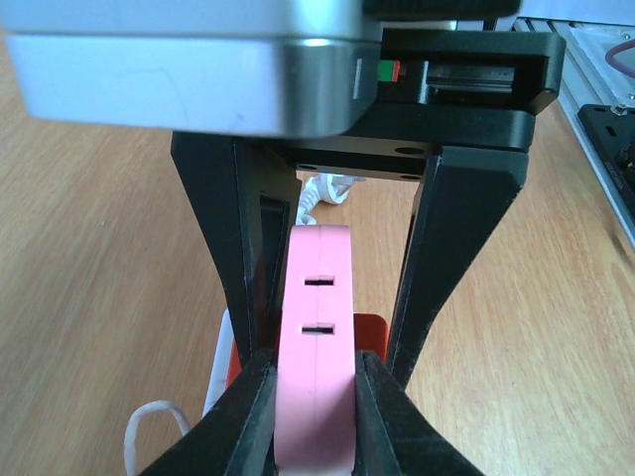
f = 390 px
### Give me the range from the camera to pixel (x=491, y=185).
approximately 8.5 cm

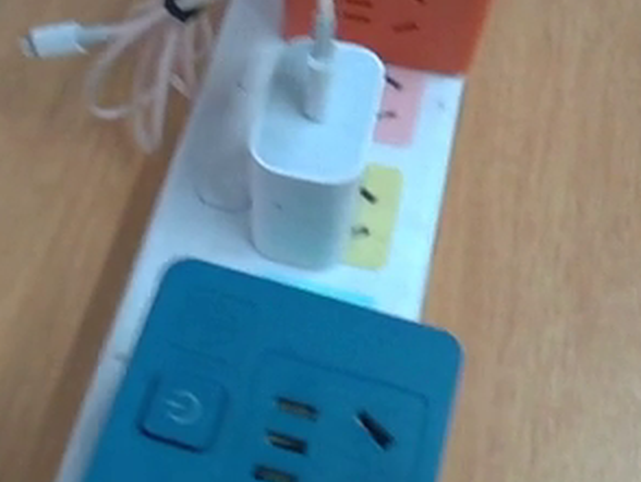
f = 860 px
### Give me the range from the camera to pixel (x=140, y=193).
approximately 27.5 cm

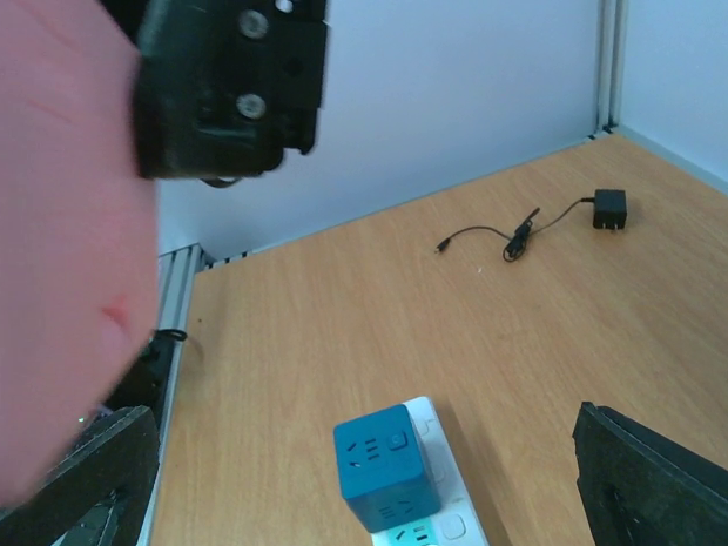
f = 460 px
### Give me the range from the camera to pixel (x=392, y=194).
approximately 80.0 cm

